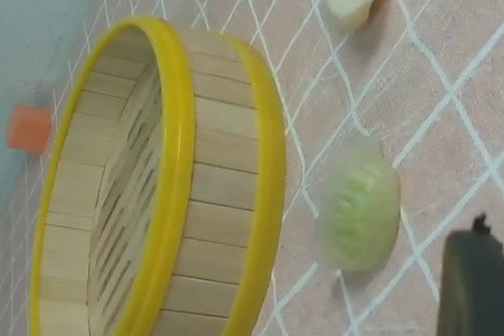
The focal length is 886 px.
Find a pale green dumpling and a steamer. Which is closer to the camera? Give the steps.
Pale green dumpling: at (358, 203), depth ≈ 35.6 cm
Steamer: at (218, 203), depth ≈ 43.0 cm
Compare the depths: 35.6 < 43.0
Answer: pale green dumpling
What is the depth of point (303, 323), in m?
0.407
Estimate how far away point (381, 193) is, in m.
0.358
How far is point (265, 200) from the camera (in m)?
0.440
